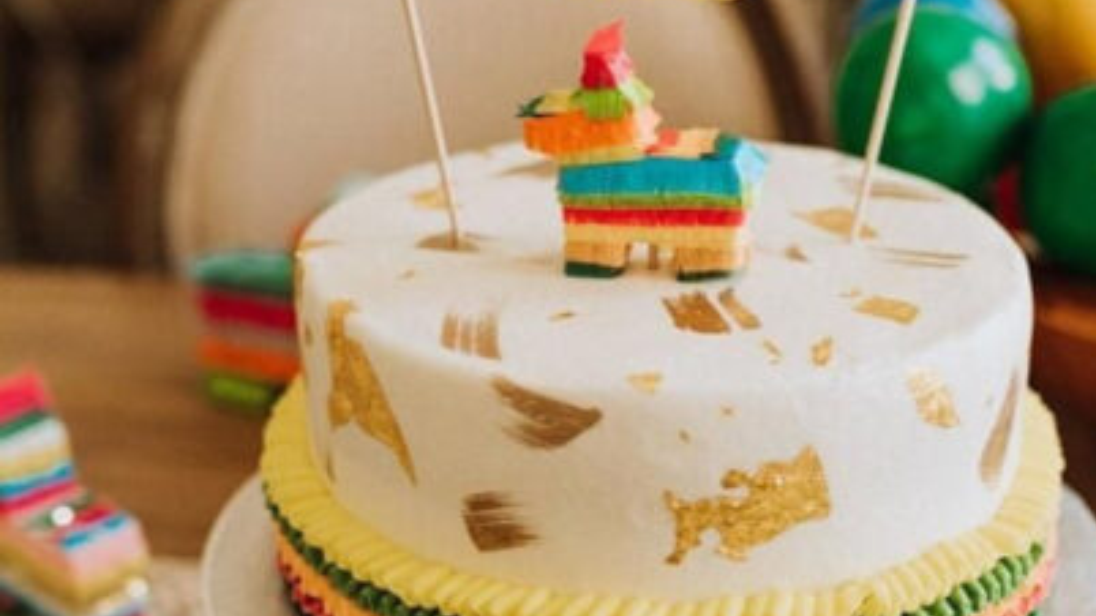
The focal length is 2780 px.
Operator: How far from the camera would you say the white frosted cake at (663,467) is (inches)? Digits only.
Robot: 28.7
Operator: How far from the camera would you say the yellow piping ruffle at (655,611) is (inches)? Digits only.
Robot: 28.9
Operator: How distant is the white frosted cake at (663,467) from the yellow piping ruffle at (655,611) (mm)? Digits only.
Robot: 39
